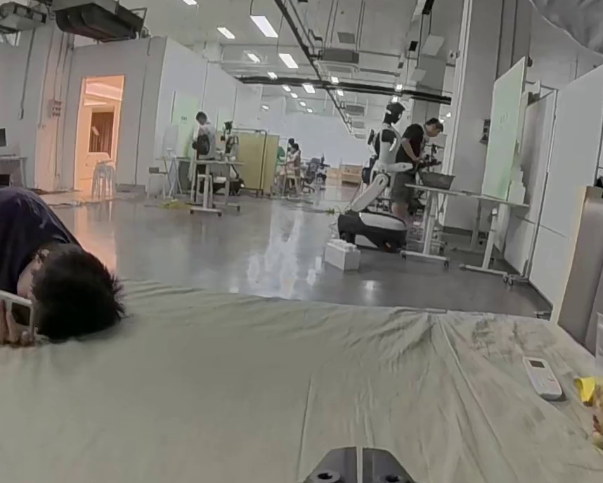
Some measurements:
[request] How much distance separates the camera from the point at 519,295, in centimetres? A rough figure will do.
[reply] About 290 cm.
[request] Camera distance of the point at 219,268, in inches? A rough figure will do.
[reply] I'd say 125 in.
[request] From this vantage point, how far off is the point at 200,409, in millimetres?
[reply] I'd say 512 mm.
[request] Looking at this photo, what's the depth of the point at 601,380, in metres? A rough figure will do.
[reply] About 0.42 m.
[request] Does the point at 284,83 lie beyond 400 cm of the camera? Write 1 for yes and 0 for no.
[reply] 1
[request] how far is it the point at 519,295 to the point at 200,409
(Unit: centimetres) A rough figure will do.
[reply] 307 cm or so.
